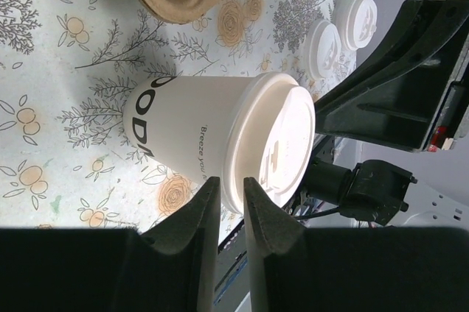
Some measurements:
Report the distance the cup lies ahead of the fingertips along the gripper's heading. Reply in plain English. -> Roughly 3 centimetres ahead of the tips.
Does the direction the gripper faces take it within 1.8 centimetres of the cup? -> yes
